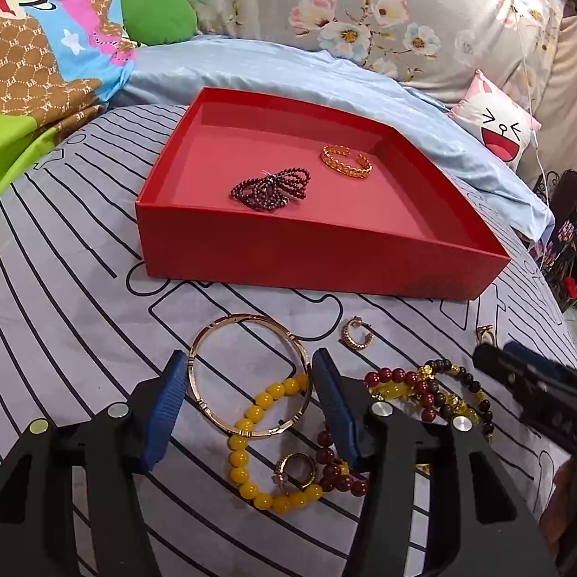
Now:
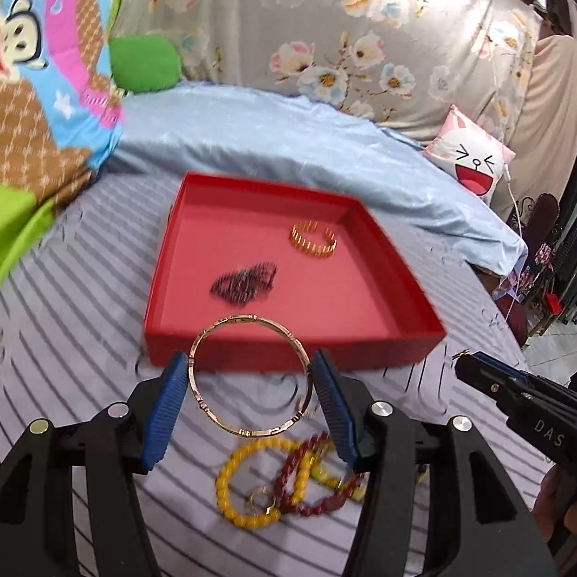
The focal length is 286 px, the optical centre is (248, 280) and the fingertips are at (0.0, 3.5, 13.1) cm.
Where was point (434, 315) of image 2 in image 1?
[493, 238]
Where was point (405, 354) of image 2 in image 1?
[465, 284]
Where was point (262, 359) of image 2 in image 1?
[295, 272]
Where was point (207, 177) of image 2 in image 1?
[227, 91]
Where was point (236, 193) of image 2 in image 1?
[260, 110]
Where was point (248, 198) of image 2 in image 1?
[273, 117]
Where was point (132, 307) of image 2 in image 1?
[131, 214]
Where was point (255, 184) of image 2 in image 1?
[281, 101]
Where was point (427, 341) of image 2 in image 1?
[490, 266]
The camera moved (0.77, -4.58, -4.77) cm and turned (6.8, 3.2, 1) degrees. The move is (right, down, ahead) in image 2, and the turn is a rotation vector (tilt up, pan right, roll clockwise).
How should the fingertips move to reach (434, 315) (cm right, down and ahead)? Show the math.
Same point in image 1: (493, 238)
Lens distortion: too large to triangulate
Estimated depth: about 21.6 cm
Right of the camera: about 16.7 cm
Down from the camera: about 3.2 cm
Offset = (right, down, depth) - fingertips = (16.7, 3.2, 21.6) - (0.0, 3.5, 13.1) = (16.7, -0.3, 8.5) cm
If I closed now, would that point be between the fingertips? no
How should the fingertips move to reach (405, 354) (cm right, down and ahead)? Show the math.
Same point in image 1: (465, 284)
Lens distortion: too large to triangulate
Estimated depth: about 21.0 cm
Right of the camera: about 13.3 cm
Down from the camera: about 6.3 cm
Offset = (right, down, depth) - fingertips = (13.3, 6.3, 21.0) - (0.0, 3.5, 13.1) = (13.3, 2.8, 7.9) cm
If I closed now, would that point be between the fingertips? no
